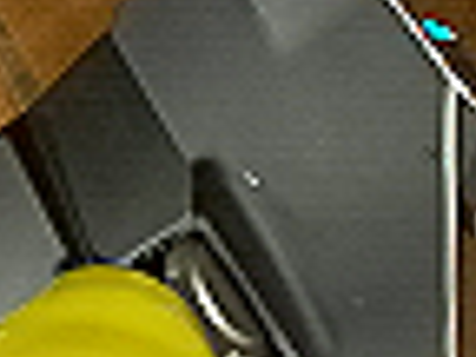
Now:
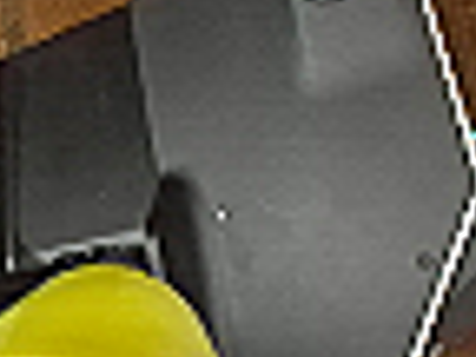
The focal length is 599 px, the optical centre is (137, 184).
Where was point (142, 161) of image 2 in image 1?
[170, 159]
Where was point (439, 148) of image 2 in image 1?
[404, 57]
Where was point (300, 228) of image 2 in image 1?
[318, 163]
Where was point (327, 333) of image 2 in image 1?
[373, 241]
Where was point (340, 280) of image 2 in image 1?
[367, 194]
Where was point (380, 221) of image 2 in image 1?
[380, 134]
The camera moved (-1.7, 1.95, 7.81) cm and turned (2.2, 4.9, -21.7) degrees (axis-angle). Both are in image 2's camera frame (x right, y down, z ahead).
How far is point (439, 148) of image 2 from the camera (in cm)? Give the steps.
Same point in image 1: (404, 57)
Lens distortion: small
Without the rotation = (404, 57) rotated by (-2.2, -4.9, 21.7) degrees = (367, 178)
Parallax in x = 367 - 439 = -72 px
Pixels from centre = 367 - 137 = 230 px
Depth = (focal length * move right - pixels from centre * move ahead) / parallax = (599 * (-1.7) - 230 * 7.81) / (-72) = (-1018.3 - 1796.3) / (-72) = -2814.6 / (-72) = 39.1 cm
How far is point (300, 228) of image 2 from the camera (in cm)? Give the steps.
Same point in image 1: (318, 163)
Lens distortion: small
Without the rotation = (318, 163) rotated by (-2.2, -4.9, 21.7) degrees = (256, 243)
Parallax in x = 256 - 300 = -44 px
Pixels from centre = 256 - 137 = 119 px
Depth = (focal length * move right - pixels from centre * move ahead) / parallax = (599 * (-1.7) - 119 * 7.81) / (-44) = (-1018.3 - 929.39) / (-44) = -1947.69 / (-44) = 44.3 cm
